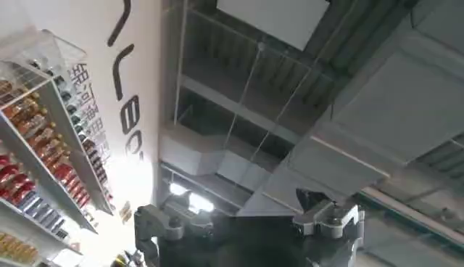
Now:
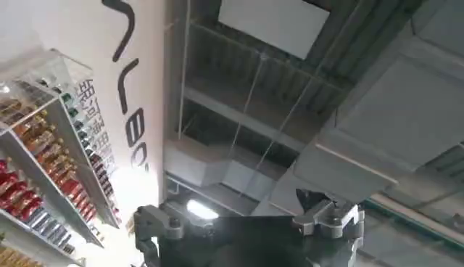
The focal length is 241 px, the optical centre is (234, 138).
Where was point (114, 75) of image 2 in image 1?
[109, 60]
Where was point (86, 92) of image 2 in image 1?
[80, 76]
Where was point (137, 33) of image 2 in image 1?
[133, 17]
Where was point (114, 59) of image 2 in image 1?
[109, 44]
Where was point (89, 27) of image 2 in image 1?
[83, 9]
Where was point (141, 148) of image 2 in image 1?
[135, 136]
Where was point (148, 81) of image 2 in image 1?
[144, 68]
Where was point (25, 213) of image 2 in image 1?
[17, 197]
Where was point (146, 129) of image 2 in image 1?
[142, 117]
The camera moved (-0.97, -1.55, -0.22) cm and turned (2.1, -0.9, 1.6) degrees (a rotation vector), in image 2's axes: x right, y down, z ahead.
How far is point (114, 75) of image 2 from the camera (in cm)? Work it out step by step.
Match in image 1: (109, 60)
Lens distortion: small
Corrected for the turn = (109, 60) rotated by (-2.1, 0.9, -1.6) degrees = (113, 74)
Parallax in x = 113 - 114 = -1 px, too small to triangulate
Estimated depth ~ 247.0 cm
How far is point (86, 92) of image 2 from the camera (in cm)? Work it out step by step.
Match in image 1: (80, 76)
Lens distortion: small
Corrected for the turn = (80, 76) rotated by (-2.1, 0.9, -1.6) degrees = (85, 90)
Parallax in y = 90 - 92 = -2 px, too small to triangulate
Estimated depth ~ 222.0 cm
